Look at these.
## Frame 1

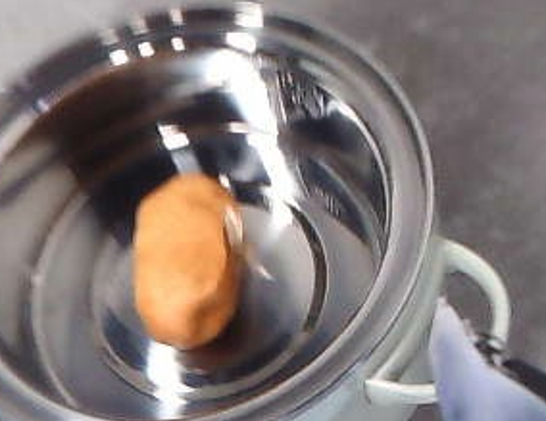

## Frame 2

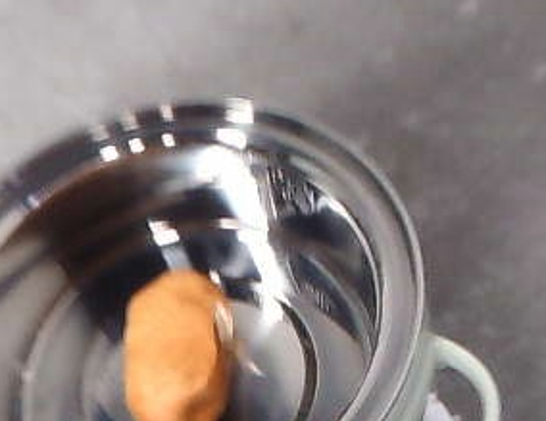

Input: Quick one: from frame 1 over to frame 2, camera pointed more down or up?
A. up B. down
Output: A
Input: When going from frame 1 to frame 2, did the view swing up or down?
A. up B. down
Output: A
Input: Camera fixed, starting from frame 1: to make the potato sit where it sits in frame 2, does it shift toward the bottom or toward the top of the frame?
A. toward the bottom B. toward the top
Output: A
